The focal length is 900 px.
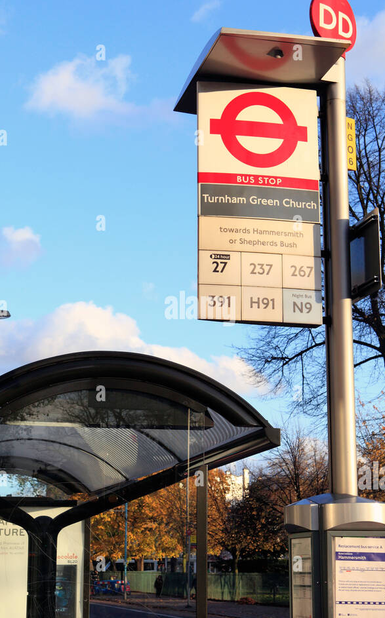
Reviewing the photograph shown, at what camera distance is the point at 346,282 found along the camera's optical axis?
6.34m

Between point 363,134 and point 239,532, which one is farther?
point 239,532

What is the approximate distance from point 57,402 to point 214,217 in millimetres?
1799

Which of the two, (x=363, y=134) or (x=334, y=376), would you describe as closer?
(x=334, y=376)

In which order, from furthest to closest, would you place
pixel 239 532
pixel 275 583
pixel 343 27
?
pixel 239 532 > pixel 275 583 > pixel 343 27

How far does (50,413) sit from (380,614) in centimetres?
283

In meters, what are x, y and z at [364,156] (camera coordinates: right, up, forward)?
(5.60, 4.93, 29.43)

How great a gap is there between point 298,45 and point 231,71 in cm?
52

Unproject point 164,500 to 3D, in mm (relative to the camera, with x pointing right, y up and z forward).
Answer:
(-235, -1632, 7647)

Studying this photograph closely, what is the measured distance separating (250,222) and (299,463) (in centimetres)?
4108

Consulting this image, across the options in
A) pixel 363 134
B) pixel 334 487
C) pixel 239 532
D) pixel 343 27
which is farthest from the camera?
pixel 239 532

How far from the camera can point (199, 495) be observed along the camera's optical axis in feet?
23.6

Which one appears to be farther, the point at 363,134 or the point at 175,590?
the point at 363,134

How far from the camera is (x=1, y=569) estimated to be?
6.98 m

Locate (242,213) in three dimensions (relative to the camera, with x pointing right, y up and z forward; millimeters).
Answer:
(350, 668, 6367)

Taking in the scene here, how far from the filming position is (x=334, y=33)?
6.87 metres

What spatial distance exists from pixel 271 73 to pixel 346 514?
3215 mm

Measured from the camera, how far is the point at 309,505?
563 cm

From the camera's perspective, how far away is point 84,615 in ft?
24.1

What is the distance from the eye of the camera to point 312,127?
6.68 metres

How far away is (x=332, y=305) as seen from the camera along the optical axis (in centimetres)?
629

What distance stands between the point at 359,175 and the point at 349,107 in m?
2.41

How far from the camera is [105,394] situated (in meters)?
6.70
